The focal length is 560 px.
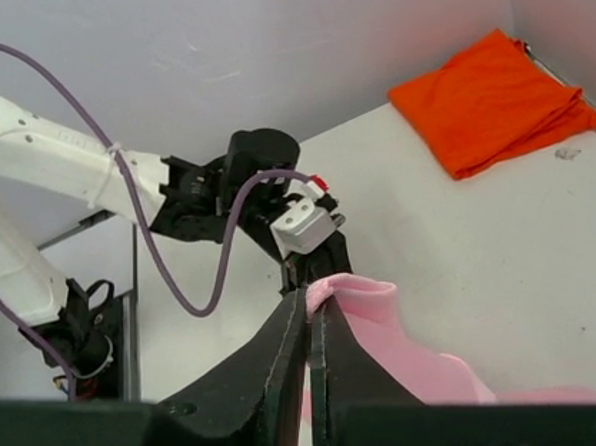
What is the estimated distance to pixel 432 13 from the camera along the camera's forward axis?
0.894 metres

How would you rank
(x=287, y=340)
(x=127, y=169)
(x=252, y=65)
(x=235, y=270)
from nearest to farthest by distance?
(x=287, y=340) → (x=127, y=169) → (x=235, y=270) → (x=252, y=65)

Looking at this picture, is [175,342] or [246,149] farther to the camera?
[175,342]

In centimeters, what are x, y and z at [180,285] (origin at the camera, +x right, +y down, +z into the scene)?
(-17.0, 9.2, 83.1)

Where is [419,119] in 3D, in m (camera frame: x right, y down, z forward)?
(0.188, -0.160, 0.858)

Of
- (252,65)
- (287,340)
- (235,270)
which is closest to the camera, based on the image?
(287,340)

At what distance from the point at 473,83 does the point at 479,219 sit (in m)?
0.257

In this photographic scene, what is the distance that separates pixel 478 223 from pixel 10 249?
0.554m

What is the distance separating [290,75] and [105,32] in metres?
0.283

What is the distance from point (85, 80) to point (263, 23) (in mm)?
281

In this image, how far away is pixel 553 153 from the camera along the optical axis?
743 mm

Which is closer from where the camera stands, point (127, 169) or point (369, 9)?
point (127, 169)

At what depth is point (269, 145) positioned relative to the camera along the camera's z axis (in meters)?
0.581

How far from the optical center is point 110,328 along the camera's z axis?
83.0 cm

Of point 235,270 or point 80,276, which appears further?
point 80,276

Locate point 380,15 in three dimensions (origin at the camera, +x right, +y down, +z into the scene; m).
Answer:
(0.131, -0.326, 0.881)

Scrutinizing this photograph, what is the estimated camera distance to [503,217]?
70.8cm

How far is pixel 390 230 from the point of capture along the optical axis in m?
0.767

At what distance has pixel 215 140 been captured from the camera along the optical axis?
3.207 ft

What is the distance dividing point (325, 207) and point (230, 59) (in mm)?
447

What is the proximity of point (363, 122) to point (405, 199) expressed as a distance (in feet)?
0.665

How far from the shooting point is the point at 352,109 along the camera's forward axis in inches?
38.89

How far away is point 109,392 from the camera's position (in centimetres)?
76.3
